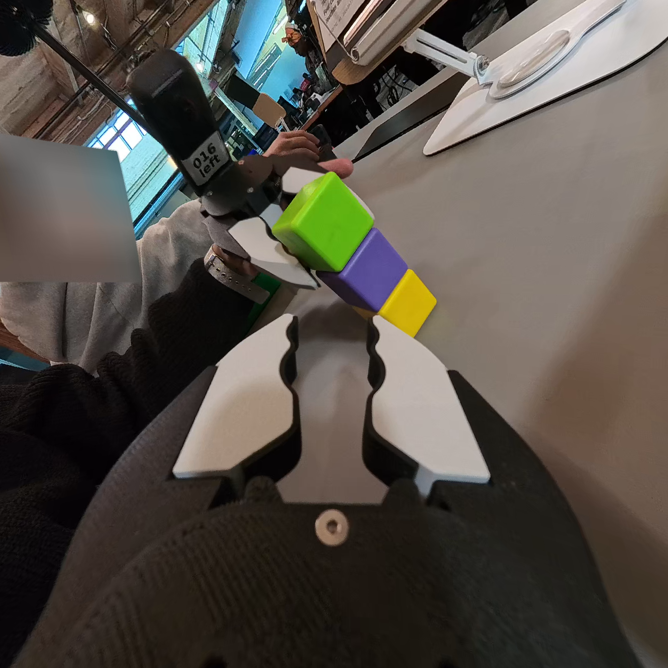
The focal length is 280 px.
Depth-wise, the point at (218,144) exceeds the point at (151,605) by 0.19 m.
Given the white flat stand at (542,82) and the point at (23,82), the farther one from the lens is the point at (23,82).
In this image, the depth of the point at (531,319) is roughly 0.17 m.
Looking through the camera, the point at (422,67) is about 1.86 m away.
